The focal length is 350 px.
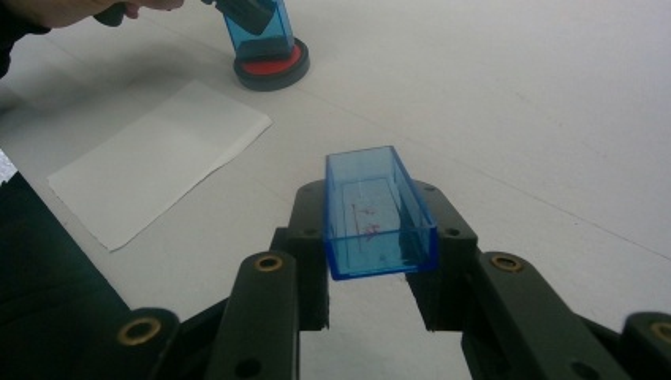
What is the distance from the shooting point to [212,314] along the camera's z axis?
2.57 inches

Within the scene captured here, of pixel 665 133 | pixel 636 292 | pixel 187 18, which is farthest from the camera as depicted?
pixel 187 18

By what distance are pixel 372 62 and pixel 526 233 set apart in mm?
194

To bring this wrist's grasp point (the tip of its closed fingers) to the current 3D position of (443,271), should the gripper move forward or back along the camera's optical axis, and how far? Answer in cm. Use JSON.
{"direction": "back", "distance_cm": 3.8}

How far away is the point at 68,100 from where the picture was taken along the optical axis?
32.7 centimetres

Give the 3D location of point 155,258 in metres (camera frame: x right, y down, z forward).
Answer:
(-0.112, 0.044, 0.215)

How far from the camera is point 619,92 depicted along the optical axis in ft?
0.825

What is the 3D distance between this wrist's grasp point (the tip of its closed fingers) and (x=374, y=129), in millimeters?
156

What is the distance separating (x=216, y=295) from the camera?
196 mm

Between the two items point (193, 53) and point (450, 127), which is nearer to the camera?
point (450, 127)

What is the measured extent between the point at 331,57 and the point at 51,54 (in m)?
0.320

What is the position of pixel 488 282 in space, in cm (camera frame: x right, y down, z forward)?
(2.9, 1.8, 6.6)

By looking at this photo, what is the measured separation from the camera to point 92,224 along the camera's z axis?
9.29 inches

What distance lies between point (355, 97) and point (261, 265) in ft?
0.762

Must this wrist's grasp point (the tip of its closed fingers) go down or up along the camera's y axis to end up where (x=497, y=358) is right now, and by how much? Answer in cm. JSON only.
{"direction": "down", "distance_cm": 2.4}

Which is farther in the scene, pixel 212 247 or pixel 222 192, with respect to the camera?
pixel 222 192

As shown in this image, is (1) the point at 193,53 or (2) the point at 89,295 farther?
(1) the point at 193,53

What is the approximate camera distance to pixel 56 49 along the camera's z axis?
1.266 ft

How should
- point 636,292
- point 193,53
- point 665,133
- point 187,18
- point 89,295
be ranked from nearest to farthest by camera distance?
point 636,292
point 89,295
point 665,133
point 193,53
point 187,18

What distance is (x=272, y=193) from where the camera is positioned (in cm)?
23.4

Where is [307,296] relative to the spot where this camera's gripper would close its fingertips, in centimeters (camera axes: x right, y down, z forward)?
(-1.5, 1.8, -3.5)

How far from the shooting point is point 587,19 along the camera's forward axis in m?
0.308

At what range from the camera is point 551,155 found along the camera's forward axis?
0.226m

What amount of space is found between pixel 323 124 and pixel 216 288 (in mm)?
142

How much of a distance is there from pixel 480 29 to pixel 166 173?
30.2 centimetres

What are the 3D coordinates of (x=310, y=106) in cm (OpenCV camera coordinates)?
(-2.0, -6.7, 28.2)

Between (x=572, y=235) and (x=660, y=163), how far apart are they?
8.3 cm
